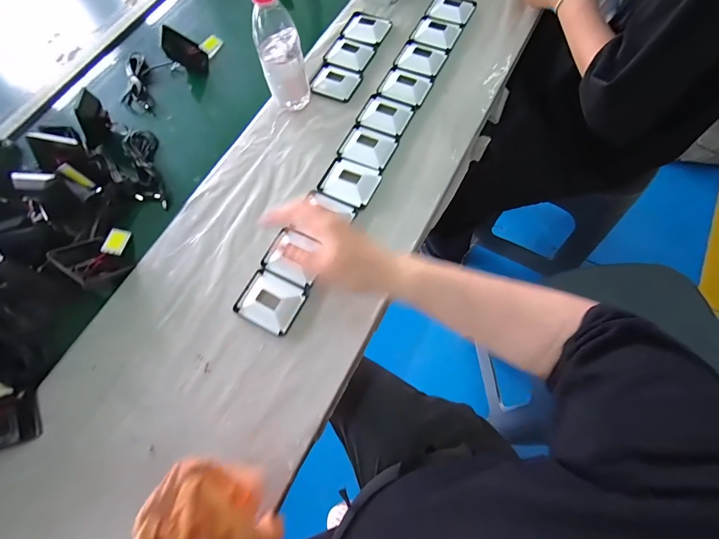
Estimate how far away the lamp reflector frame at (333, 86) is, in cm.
55.7
